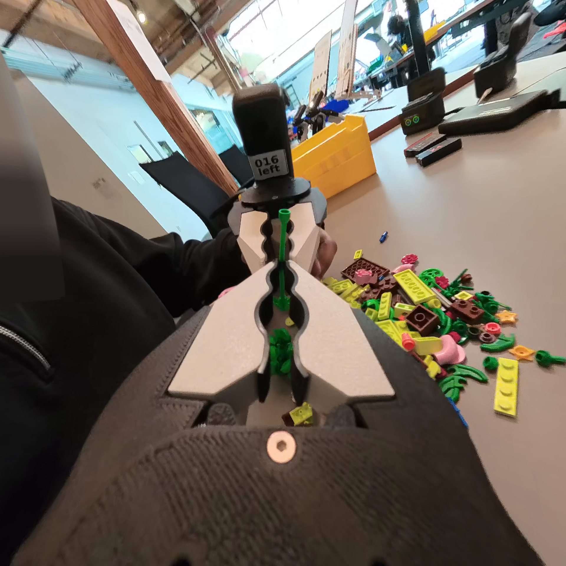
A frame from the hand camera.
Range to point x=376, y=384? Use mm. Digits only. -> 67
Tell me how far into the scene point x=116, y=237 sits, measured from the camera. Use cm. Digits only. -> 34.1
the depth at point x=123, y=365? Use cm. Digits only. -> 25.4
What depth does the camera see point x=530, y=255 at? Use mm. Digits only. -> 179
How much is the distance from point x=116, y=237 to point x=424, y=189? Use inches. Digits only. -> 17.4
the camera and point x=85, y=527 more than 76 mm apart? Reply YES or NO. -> NO.
